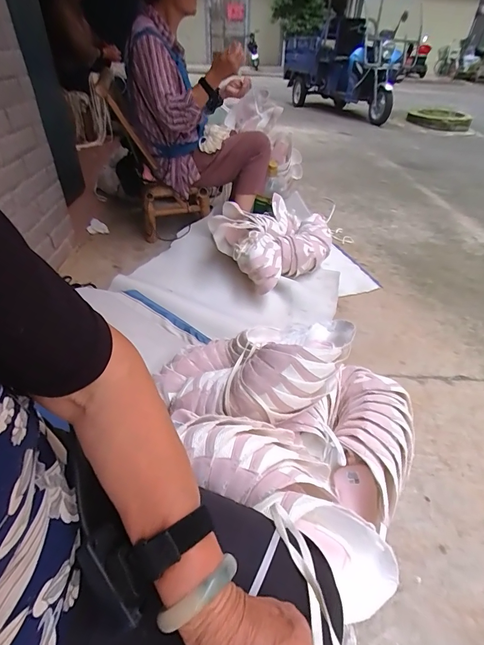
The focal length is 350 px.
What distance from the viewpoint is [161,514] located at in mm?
253

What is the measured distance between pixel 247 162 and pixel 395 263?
0.782m

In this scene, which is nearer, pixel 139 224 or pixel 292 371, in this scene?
pixel 292 371

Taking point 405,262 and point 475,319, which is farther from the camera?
point 405,262

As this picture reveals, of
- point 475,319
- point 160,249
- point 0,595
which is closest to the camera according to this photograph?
point 0,595

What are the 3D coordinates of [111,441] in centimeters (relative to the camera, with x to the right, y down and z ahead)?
(-10.0, 9.1, 26.4)

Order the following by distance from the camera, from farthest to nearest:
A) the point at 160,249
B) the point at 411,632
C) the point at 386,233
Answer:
the point at 386,233
the point at 160,249
the point at 411,632

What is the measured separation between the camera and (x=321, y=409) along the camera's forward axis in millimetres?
765

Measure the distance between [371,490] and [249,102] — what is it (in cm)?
151.4

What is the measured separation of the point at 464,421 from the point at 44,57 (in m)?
2.018

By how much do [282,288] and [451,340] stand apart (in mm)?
592

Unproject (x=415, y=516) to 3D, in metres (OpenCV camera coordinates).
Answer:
(0.360, 0.403, 0.716)

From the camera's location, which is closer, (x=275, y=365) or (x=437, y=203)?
(x=275, y=365)

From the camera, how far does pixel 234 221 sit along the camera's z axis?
4.181 feet

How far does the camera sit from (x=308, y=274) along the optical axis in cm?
137.6

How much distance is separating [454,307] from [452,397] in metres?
0.470

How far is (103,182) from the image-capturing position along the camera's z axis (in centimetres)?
181.1

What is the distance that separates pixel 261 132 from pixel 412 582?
58.24 inches

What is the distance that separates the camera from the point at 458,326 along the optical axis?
1.198m

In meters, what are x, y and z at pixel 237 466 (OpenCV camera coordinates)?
(-0.007, 0.208, 0.500)

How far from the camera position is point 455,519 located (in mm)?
721

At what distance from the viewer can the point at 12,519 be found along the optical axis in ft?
0.693

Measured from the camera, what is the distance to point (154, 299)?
1.192m
